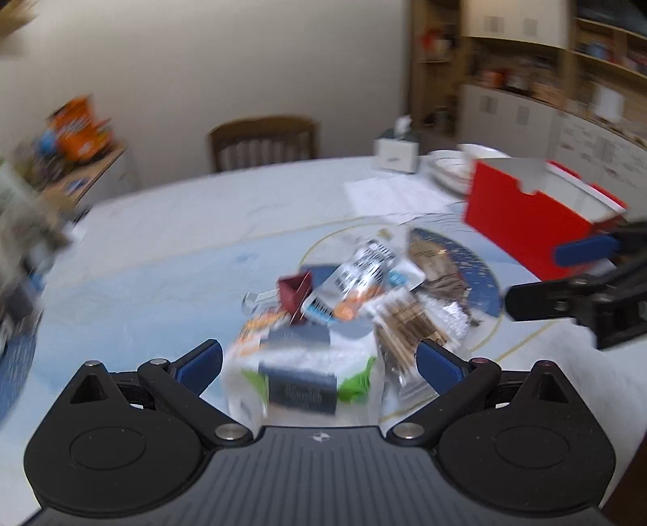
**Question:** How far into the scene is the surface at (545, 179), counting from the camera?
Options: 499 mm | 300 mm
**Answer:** 499 mm

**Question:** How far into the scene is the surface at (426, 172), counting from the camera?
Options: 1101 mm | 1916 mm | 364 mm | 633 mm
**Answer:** 633 mm

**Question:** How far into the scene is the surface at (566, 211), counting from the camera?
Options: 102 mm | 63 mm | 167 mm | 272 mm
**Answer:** 272 mm

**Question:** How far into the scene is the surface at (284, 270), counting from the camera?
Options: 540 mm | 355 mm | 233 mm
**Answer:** 355 mm

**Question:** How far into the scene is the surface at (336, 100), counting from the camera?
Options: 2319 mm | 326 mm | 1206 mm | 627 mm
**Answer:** 1206 mm

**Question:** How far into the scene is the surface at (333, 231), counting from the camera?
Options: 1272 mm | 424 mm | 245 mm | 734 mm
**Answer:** 424 mm

